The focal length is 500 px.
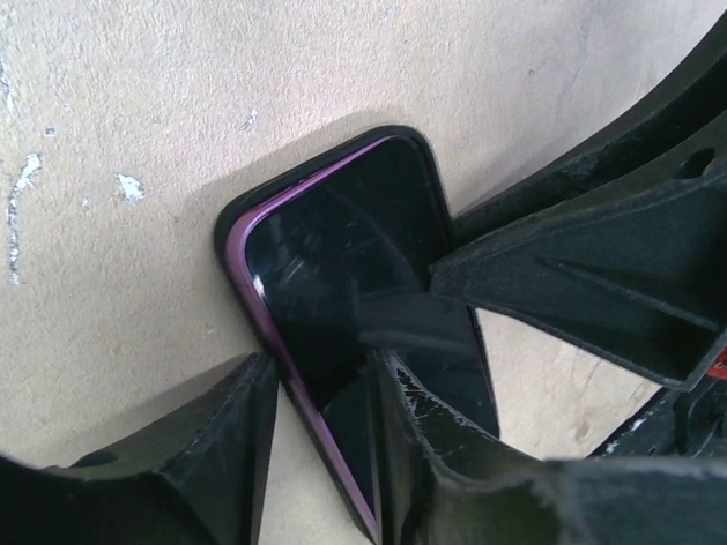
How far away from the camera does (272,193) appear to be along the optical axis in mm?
134

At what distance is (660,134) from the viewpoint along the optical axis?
146mm

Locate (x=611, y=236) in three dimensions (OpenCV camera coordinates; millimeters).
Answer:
(66, -10, 133)

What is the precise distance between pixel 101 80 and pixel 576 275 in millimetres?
133

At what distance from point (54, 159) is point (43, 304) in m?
0.034

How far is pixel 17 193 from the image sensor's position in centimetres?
10.9

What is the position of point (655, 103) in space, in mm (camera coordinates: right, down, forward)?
(85, -49, 146)

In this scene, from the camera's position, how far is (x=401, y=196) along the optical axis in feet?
0.517

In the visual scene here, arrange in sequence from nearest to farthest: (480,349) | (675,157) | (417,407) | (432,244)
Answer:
(417,407)
(675,157)
(432,244)
(480,349)

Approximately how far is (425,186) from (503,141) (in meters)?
0.051

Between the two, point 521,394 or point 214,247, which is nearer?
point 214,247

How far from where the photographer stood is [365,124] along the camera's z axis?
6.15 inches

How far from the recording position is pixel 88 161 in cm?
11.5

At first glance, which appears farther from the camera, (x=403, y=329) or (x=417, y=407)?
(x=403, y=329)

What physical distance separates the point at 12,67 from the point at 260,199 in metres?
0.061

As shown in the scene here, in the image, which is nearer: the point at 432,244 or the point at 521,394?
the point at 432,244

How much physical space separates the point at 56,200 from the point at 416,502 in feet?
0.339

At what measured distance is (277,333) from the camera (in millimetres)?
142

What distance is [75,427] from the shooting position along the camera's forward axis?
12.7cm

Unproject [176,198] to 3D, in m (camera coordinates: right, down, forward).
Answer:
(-0.049, -0.019, 0.129)

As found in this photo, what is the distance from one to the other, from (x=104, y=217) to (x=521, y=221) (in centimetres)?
11.4

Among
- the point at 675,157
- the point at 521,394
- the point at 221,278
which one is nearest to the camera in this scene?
the point at 675,157

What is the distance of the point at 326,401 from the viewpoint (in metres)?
0.158
